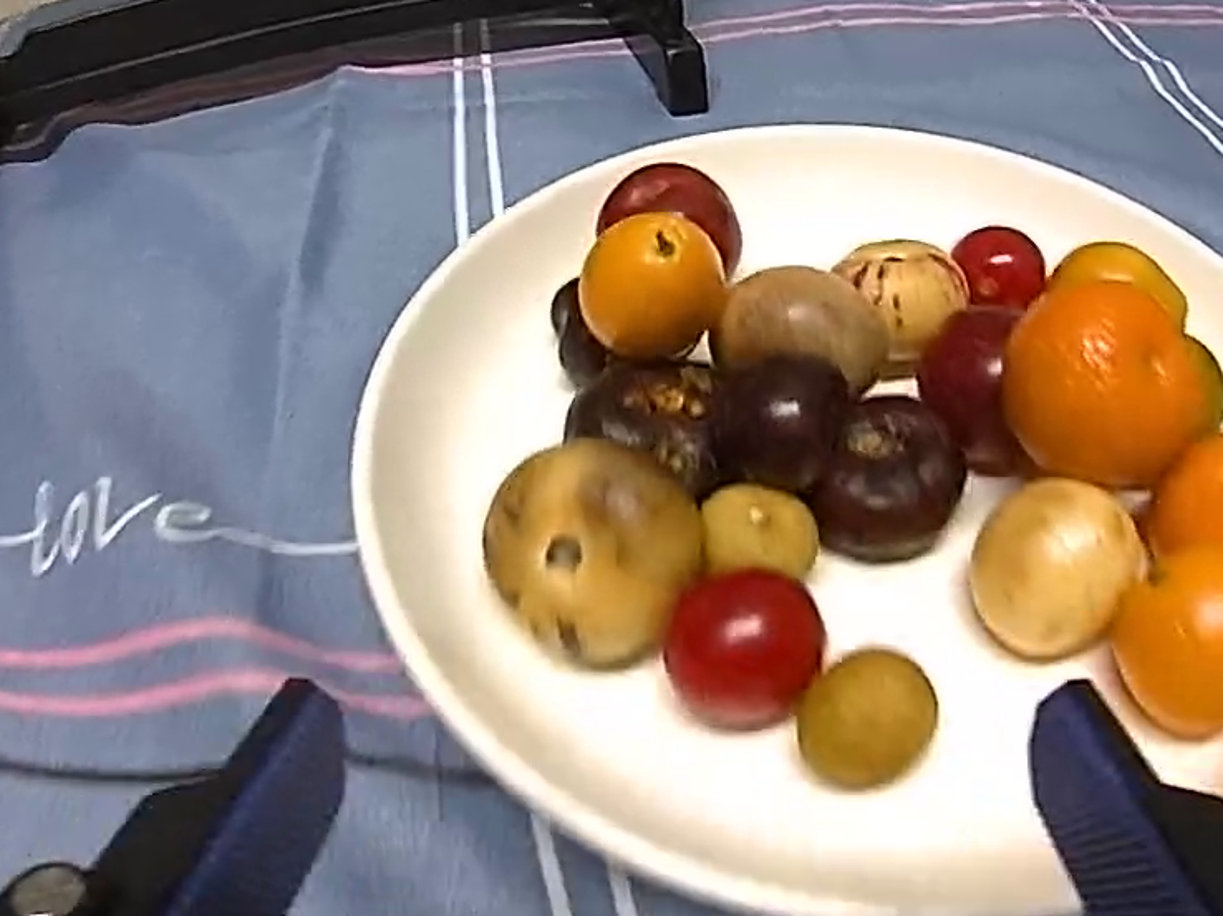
Q1. What is the larger object in real life, the orange fruit at (1193, 638) or the white plate at (725, 817)?
A1. the white plate

Q2. Which way must the tomato at (743, 638) move to reach the black stand at (272, 25), left or right?
A2. left

Q3. To bring the black stand at (272, 25) over to the tomato at (743, 638), does the robot need to move it down or up in the image?
A3. down

